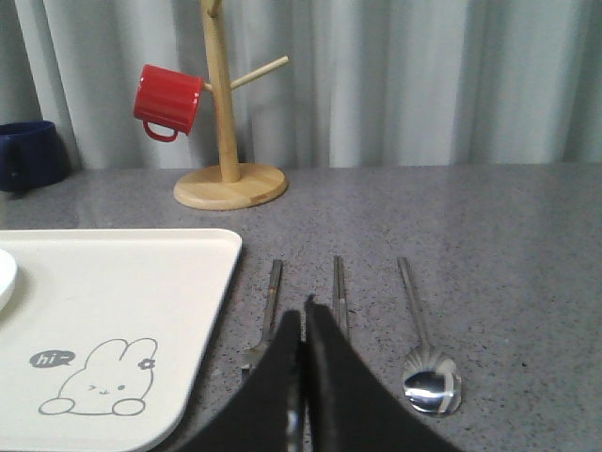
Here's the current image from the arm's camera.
<question>Which half of the photo would a careless crop have to discard to lose the spoon at x=431, y=377, right or left?</question>
<answer>right</answer>
<question>To widen the gap between the spoon at x=431, y=377 and the slim shiny silver utensil at x=251, y=355 by nudging only the slim shiny silver utensil at x=251, y=355, which side of the slim shiny silver utensil at x=251, y=355 do you touch, left or right, in the camera's view?</question>
<answer>right</answer>
<question>Were the tray at x=107, y=319 exchanged with an item placed at the very middle of the picture, in which direction, right or left, would the tray at x=107, y=319 be carried?</question>
<answer>right</answer>
